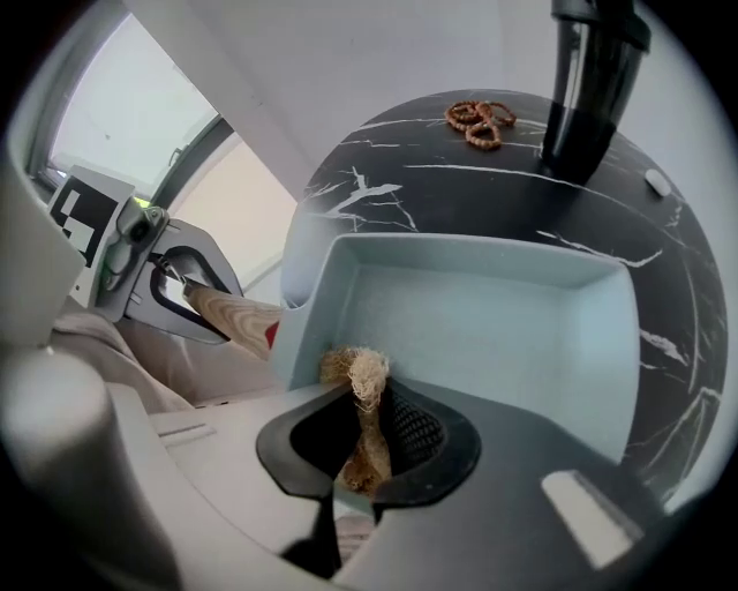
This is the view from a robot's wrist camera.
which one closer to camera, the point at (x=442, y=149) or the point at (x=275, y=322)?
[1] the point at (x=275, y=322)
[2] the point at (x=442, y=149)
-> 1
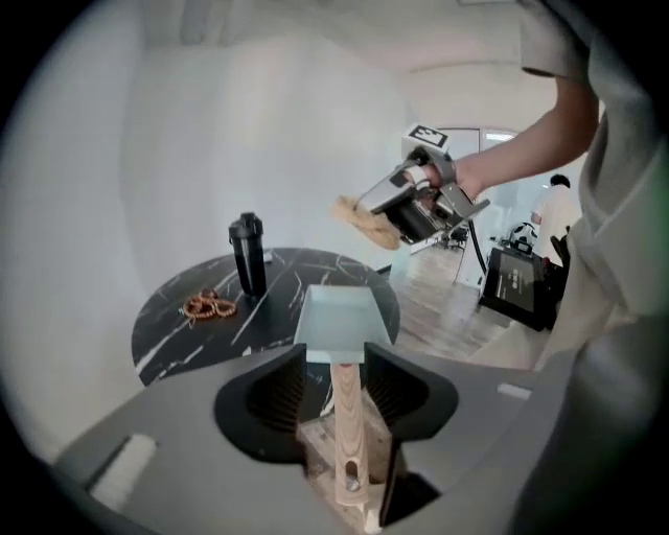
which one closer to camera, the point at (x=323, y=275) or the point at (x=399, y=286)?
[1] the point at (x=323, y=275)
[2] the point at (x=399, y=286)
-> 1
